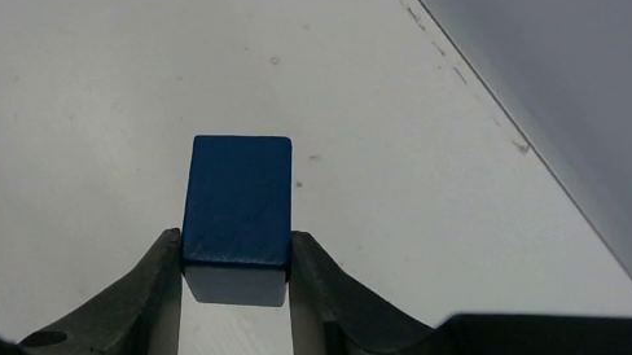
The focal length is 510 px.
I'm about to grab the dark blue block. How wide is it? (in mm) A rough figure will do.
29 millimetres.
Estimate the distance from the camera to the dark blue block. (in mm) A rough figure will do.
141 millimetres.
